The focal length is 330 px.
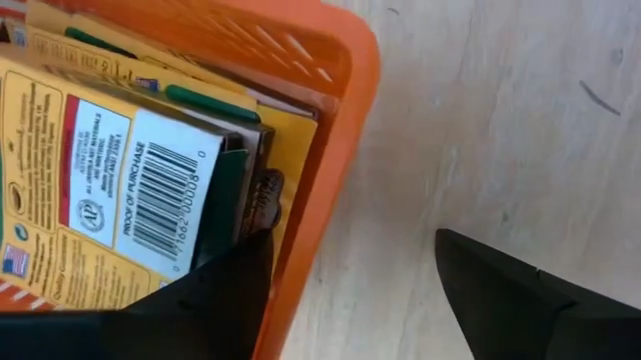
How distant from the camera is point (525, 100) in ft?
0.32

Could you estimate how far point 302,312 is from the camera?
0.454 ft

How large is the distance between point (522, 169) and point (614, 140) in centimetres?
2.4

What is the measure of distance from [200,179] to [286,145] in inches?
1.04

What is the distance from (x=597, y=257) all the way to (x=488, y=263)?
0.175 feet

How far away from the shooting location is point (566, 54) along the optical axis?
0.09 m

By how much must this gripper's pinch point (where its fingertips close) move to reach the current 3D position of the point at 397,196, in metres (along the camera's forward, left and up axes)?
(0.005, -0.016, 0.014)

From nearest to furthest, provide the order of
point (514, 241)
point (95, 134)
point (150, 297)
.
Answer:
point (150, 297) < point (95, 134) < point (514, 241)

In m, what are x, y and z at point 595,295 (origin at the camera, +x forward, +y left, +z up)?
(0.063, -0.053, -0.022)

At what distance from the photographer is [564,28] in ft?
0.29

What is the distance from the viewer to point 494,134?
0.10 metres

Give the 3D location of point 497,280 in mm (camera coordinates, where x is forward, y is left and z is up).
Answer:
(74, -40, -22)

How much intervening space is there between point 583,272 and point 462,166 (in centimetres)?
5.2

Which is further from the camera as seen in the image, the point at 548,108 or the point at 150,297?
the point at 548,108

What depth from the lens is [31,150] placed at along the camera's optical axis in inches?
3.65

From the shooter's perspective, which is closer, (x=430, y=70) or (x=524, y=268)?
(x=524, y=268)

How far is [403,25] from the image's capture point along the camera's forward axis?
0.10 m

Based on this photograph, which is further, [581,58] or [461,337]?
[461,337]

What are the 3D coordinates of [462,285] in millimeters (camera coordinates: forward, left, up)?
(89, -38, -28)

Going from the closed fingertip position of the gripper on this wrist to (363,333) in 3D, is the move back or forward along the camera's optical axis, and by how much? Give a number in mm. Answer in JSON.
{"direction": "forward", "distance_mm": 24}

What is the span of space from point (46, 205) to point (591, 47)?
16.4 cm

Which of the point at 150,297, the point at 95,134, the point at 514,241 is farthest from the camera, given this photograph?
the point at 514,241

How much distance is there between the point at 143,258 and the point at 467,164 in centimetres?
10.3

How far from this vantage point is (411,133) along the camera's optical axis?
0.352 ft

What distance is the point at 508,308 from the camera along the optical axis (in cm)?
7.0

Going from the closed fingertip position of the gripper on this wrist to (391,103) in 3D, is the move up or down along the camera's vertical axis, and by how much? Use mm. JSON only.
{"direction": "up", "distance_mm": 45}

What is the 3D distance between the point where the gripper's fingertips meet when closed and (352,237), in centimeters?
1.4
